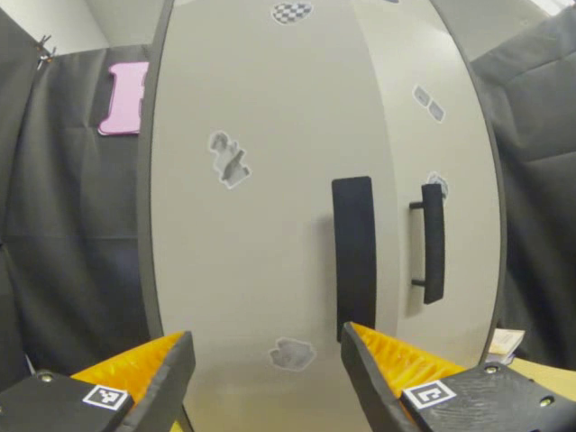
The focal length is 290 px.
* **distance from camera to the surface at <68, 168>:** 823 millimetres
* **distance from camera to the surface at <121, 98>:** 928 millimetres
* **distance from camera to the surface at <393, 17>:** 399 millimetres
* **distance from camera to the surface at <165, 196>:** 324 millimetres
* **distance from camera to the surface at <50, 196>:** 770 millimetres
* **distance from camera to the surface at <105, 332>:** 788 millimetres
